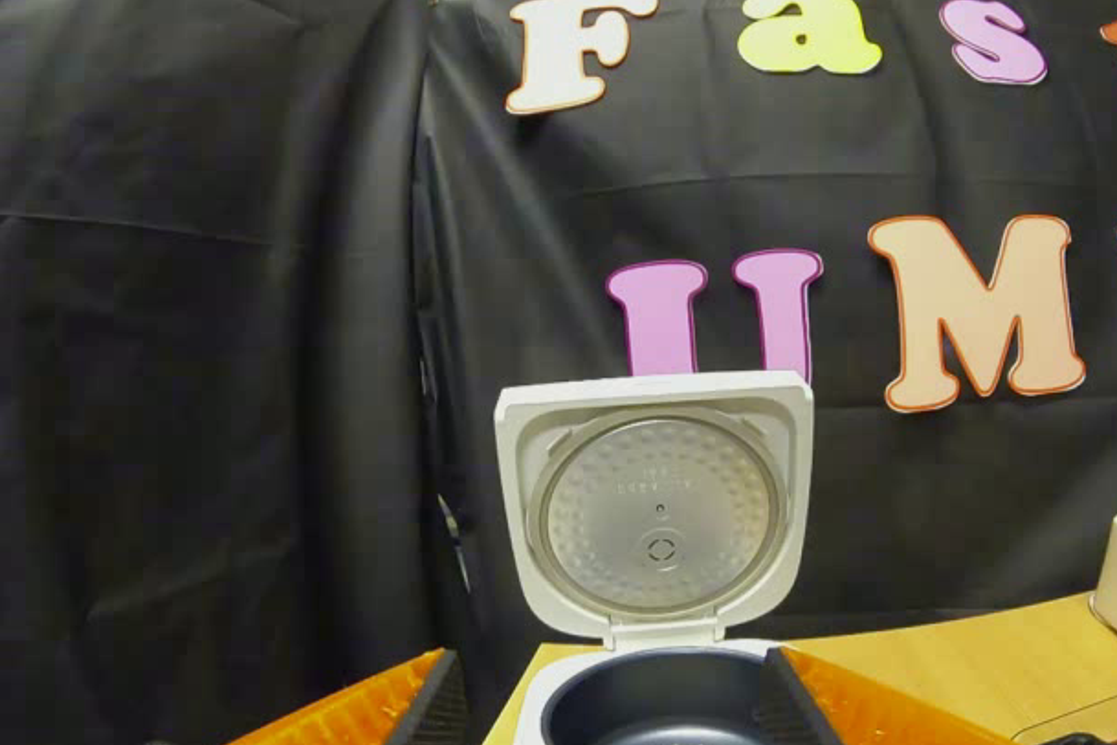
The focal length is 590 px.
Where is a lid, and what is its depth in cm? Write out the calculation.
Location: (650, 461)
Edges: (509, 519), (805, 501)
Size in the image = √((805 − 509)² + (519 − 501)²) = 297 px
True size ≈ 22.5 cm
Distance = focal length × true size / size in the image = 590 × 22.5 / 297 = 44.7 cm
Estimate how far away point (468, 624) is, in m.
0.860
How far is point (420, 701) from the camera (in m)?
0.112
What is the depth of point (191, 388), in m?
0.459
